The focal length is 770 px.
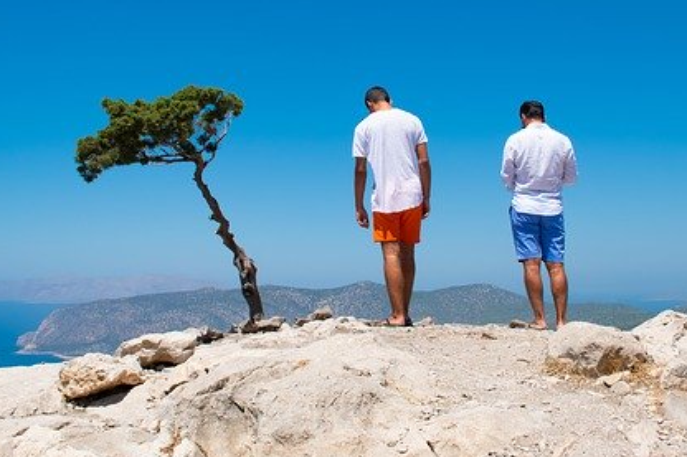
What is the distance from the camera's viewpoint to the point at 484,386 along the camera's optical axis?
27.6ft

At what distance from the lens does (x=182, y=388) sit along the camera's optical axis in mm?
9370

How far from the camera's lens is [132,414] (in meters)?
9.23

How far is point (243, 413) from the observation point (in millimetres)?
8096

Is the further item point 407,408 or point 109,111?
point 109,111

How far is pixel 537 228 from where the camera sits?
11014 mm

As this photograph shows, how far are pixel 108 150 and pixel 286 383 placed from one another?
12.7m

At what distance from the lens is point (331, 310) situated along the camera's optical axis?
1325cm

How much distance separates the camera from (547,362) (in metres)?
8.95

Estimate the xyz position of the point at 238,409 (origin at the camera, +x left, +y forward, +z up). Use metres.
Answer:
(1.07, 8.16, -1.86)

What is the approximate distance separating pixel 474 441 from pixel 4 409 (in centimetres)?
609

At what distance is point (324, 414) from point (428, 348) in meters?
2.42

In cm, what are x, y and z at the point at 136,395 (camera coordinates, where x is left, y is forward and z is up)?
(252, 971, -203)

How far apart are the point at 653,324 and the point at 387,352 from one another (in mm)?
3869

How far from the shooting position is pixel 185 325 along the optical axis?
44.7 feet

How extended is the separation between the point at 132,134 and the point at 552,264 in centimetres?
1167

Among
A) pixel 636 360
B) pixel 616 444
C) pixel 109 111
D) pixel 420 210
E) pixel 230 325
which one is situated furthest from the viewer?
pixel 109 111

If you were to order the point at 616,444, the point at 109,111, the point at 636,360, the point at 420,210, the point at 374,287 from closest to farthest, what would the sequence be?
the point at 616,444 → the point at 636,360 → the point at 420,210 → the point at 109,111 → the point at 374,287

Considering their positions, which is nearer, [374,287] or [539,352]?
[539,352]

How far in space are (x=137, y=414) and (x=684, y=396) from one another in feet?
19.7

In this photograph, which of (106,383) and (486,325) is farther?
(486,325)

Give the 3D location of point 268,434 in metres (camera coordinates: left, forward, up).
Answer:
(0.73, 7.71, -2.00)

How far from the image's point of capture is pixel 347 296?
31047 mm
